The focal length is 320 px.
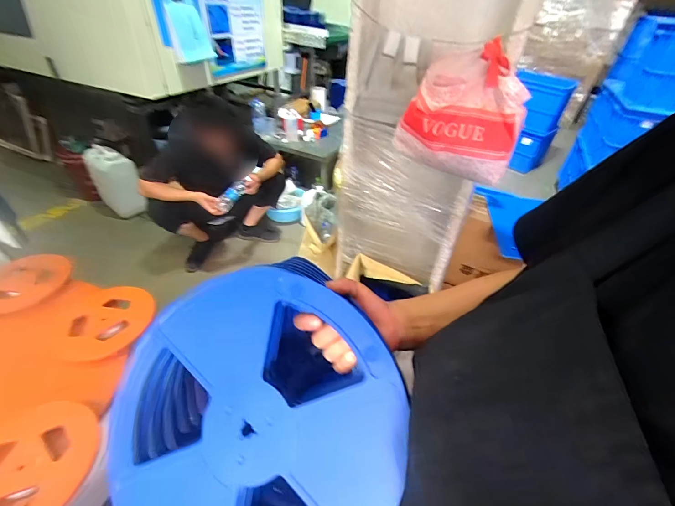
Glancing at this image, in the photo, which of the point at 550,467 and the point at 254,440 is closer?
the point at 550,467

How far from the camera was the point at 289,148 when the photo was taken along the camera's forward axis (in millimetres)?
2355

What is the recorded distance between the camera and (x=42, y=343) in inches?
34.70

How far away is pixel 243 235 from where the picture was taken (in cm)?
213.5

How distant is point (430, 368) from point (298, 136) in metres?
2.432

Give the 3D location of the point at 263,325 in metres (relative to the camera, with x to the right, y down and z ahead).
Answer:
(-0.081, 0.080, 0.347)

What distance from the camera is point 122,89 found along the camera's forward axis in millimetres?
1837

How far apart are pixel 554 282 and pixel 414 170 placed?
0.902 metres

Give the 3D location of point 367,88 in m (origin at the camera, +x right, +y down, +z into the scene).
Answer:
(0.089, -0.491, 0.939)

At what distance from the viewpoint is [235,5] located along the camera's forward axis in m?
2.266

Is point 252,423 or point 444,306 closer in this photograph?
point 252,423

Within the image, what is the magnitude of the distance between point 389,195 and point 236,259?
48.92 inches

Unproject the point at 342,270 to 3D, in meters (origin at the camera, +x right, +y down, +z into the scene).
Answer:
(0.023, 0.077, 1.411)

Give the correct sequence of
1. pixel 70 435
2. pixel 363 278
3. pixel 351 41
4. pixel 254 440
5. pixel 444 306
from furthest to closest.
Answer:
pixel 363 278 → pixel 351 41 → pixel 70 435 → pixel 444 306 → pixel 254 440

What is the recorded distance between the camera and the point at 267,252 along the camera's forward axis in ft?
6.869

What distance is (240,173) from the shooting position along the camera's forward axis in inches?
78.65

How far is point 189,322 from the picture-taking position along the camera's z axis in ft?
1.158

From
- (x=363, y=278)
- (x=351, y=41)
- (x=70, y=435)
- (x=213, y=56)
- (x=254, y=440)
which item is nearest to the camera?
(x=254, y=440)

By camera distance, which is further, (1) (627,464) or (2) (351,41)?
(2) (351,41)

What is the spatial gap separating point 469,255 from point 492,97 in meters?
0.855

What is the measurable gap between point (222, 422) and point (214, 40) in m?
2.480

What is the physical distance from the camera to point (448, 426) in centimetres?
22.4

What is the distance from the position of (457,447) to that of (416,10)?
1091mm
